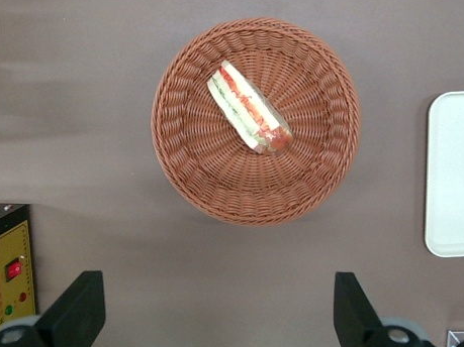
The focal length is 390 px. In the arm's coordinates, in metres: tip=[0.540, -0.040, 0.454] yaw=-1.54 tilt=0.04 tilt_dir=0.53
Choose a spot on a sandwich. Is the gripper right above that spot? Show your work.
Sandwich: pixel (249, 107)
Going straight down, the gripper lands at: (247, 148)
Offset right in the image ≈ 0.006 m
Offset up in the image ≈ 0.064 m
Image right, in the arm's axes = (cos(yaw), sin(yaw)) = (cos(-1.54), sin(-1.54)) = (0.031, -1.000)
Image up, in the arm's axes = (-sin(yaw), cos(yaw)) = (1.000, 0.031)
Move = offset right × image right + offset up × image up = 0.006 × (0.031, -1.000) + 0.064 × (1.000, 0.031) = (0.064, -0.004) m
New position = tip + move = (0.540, -0.040) + (0.064, -0.004) = (0.604, -0.044) m
Distance to move = √(0.064² + (-0.004)²) = 0.064 m
Lined up (within 0.02 m)? 0.064 ≥ 0.02, so no
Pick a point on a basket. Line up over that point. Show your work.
Basket: pixel (178, 157)
Going straight down, the gripper lands at: (247, 148)
Offset right in the image ≈ -0.101 m
Offset up in the image ≈ -0.011 m
Image right, in the arm's axes = (cos(yaw), sin(yaw)) = (cos(-1.54), sin(-1.54)) = (0.031, -1.000)
Image up, in the arm's axes = (-sin(yaw), cos(yaw)) = (1.000, 0.031)
Move = offset right × image right + offset up × image up = -0.101 × (0.031, -1.000) + (-0.011) × (1.000, 0.031) = (-0.014, 0.101) m
New position = tip + move = (0.540, -0.040) + (-0.014, 0.101) = (0.526, 0.061) m
Distance to move = √((-0.014)² + 0.101²) = 0.102 m
Lined up before the move (within 0.02 m)? 0.102 ≥ 0.02, so no
